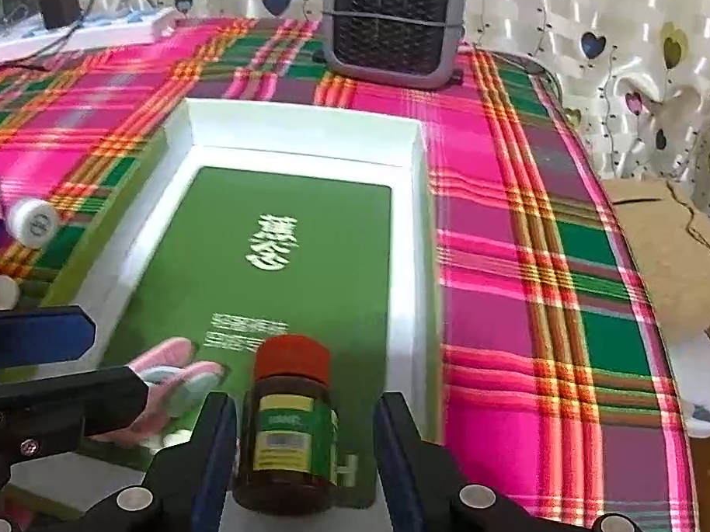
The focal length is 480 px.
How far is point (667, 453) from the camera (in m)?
0.153
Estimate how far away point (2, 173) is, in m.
0.298
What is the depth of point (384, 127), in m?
0.271
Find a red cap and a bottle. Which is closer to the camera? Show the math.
Red cap: at (292, 352), depth: about 16.3 cm
Bottle: at (287, 450), depth: about 13.4 cm
Compare the depths: 13.4 < 16.3
Closer: bottle
